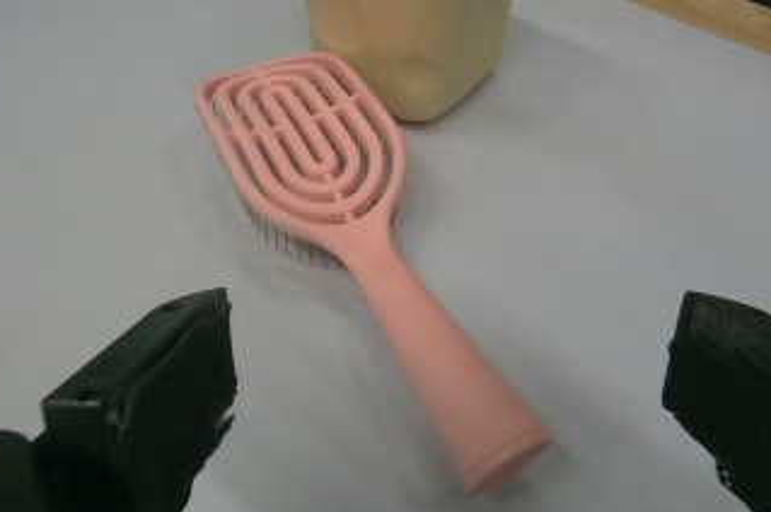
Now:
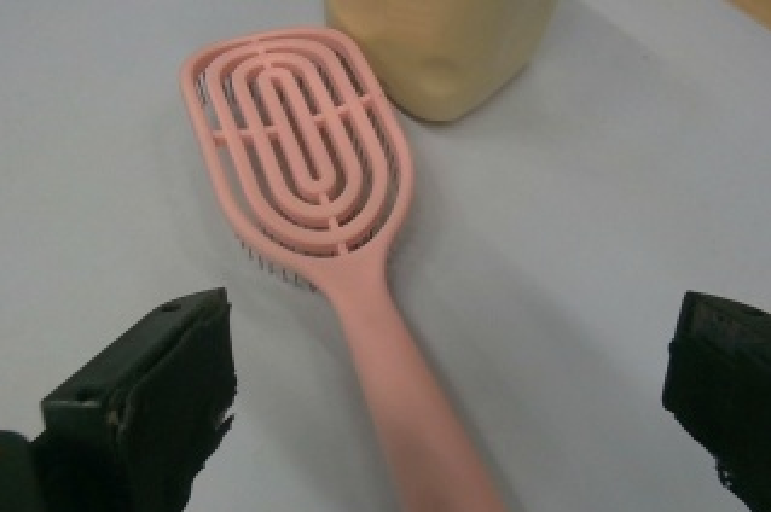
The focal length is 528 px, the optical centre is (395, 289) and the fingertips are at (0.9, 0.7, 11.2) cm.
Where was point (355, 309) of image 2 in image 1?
[366, 262]
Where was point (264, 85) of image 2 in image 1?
[267, 98]
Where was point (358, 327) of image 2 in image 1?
[371, 276]
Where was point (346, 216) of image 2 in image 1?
[350, 190]
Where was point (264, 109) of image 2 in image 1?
[269, 115]
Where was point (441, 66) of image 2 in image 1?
[418, 64]
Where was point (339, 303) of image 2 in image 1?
[350, 258]
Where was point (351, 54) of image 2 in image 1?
[338, 66]
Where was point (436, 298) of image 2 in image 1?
[440, 263]
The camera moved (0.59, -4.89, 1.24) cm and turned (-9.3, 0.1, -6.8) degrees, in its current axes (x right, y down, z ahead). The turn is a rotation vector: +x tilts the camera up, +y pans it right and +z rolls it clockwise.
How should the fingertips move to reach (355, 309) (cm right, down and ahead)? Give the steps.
Same point in image 1: (366, 262)
Lens distortion: small
Corrected for the turn = (366, 262) rotated by (9.3, -0.1, 6.8) degrees = (373, 171)
Disparity in y = 171 - 309 = -138 px
Pixels from centre = 171 - 289 = -118 px
Depth = (focal length × move down - pixels from centre × move ahead) / disparity = (528 × (-4.89) - (-118) × 1.24) / (-138) = (-2581.92 - (-146.32)) / (-138) = -2435.6 / (-138) = 17.6 cm
Right of the camera = (x - centre x) × depth / focal length = (355 - 395) × 17.6 / 528 = -1.3 cm
Down from the camera = (y - centre y) × depth / focal length = (309 - 289) × 17.6 / 528 = 0.7 cm
Offset = (right, down, depth) - fingertips = (-1.3, 0.7, 17.6) - (0.9, 0.7, 11.2) = (-2.2, 0.0, 6.4) cm
Between the fingers? no
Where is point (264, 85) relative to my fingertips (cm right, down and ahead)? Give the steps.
Same point in image 1: (267, 98)
Lens distortion: small
Corrected for the turn = (267, 98) rotated by (9.3, -0.1, 6.8) degrees = (287, -21)
Disparity in y = -21 - 85 = -106 px
Pixels from centre = -21 - 289 = -310 px
Depth = (focal length × move down - pixels from centre × move ahead) / disparity = (528 × (-4.89) - (-310) × 1.24) / (-106) = (-2581.92 - (-384.4)) / (-106) = -2197.52 / (-106) = 20.7 cm
Right of the camera = (x - centre x) × depth / focal length = (264 - 395) × 20.7 / 528 = -5.1 cm
Down from the camera = (y - centre y) × depth / focal length = (85 - 289) × 20.7 / 528 = -8.0 cm
Offset = (right, down, depth) - fingertips = (-5.1, -8.0, 20.7) - (0.9, 0.7, 11.2) = (-6.0, -8.7, 9.5) cm
Between the fingers? no
